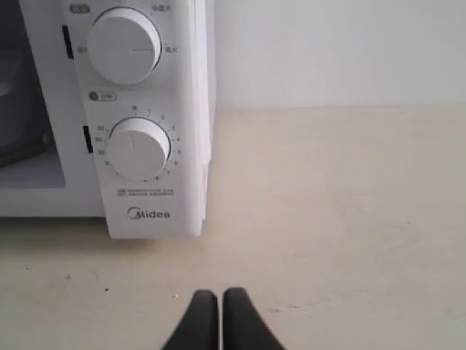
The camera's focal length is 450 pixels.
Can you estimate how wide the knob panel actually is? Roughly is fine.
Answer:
44 mm
